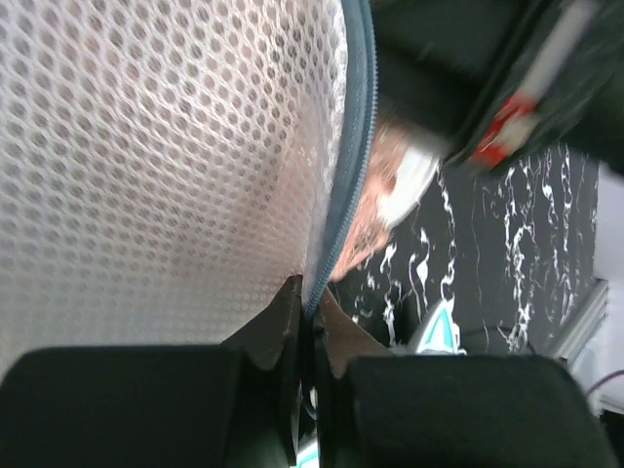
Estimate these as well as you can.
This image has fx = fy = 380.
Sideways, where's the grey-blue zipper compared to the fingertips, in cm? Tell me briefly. Taken left-right from the claw, the grey-blue zipper is located 1.5 cm right.
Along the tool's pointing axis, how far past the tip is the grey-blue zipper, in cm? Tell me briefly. Looking down the gripper's axis, the fingertips are behind the grey-blue zipper by 0.7 cm.
